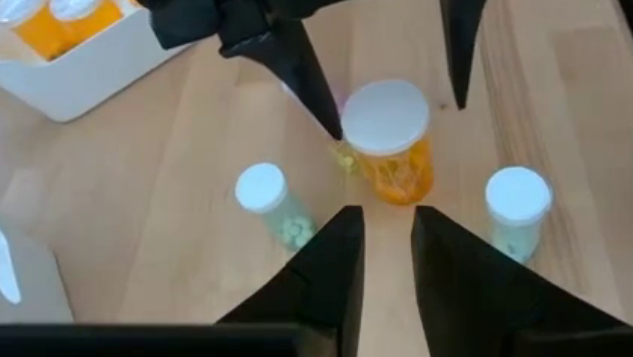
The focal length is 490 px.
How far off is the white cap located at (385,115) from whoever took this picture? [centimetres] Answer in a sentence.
The camera is separated from the white cap located at (385,115) by 24.9 centimetres.
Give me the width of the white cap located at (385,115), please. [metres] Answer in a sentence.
The white cap located at (385,115) has a width of 0.044 metres.
